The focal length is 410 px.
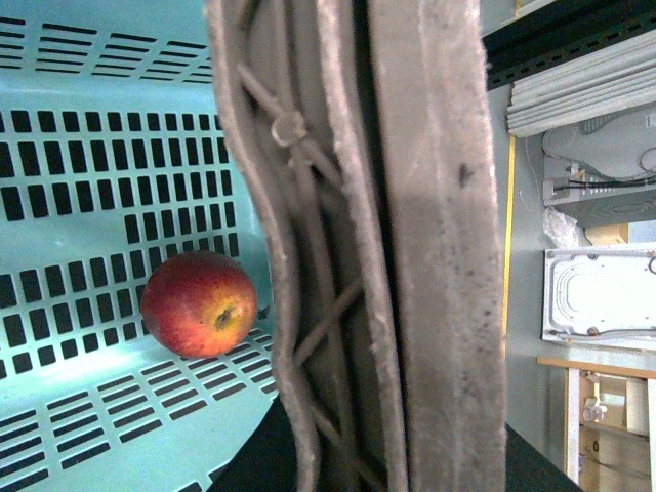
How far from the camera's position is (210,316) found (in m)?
0.250

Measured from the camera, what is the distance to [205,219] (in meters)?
0.322

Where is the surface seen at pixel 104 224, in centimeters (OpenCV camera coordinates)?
(-15.1, -1.7, 27.5)

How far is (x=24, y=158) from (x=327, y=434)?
10.63 inches

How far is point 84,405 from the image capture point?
10.11 inches

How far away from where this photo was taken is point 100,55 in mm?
221

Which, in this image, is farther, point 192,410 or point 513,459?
point 192,410

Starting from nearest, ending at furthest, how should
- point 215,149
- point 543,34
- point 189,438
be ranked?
point 189,438
point 215,149
point 543,34

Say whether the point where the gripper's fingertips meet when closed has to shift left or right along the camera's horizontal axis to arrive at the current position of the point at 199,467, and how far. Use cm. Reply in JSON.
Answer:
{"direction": "left", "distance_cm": 7.6}

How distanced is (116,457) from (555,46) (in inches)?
28.55

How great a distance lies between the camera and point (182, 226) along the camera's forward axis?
0.311 meters

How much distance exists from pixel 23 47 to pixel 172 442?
0.217 meters

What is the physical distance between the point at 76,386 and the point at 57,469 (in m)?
0.078

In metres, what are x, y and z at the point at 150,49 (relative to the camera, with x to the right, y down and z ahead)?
(-0.098, -0.111, 0.224)

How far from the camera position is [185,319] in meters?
0.243

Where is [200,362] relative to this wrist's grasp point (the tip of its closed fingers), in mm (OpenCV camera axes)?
(-104, 62, 203)

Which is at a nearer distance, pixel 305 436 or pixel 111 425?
pixel 305 436

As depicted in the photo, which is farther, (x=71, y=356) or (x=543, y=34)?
(x=543, y=34)

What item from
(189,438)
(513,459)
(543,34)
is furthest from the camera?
(543,34)

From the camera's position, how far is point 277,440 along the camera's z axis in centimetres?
6.2

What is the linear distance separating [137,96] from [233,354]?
0.197m

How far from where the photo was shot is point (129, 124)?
27.8cm

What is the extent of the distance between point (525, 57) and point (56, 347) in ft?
2.346

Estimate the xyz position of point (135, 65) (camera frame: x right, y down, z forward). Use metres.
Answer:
(-0.115, -0.111, 0.242)

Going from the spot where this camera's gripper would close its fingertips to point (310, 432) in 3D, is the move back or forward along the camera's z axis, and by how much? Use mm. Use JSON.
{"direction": "back", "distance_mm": 39}

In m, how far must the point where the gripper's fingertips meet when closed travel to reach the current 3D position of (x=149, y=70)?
0.236

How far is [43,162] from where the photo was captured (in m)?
0.248
